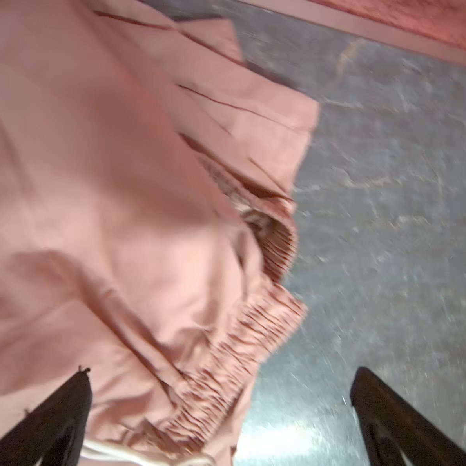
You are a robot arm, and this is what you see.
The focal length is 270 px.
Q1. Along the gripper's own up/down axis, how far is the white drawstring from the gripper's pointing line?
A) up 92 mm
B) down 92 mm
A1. B

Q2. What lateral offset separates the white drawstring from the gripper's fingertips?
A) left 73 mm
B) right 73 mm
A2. A

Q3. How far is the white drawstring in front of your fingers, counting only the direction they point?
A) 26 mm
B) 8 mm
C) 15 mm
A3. A

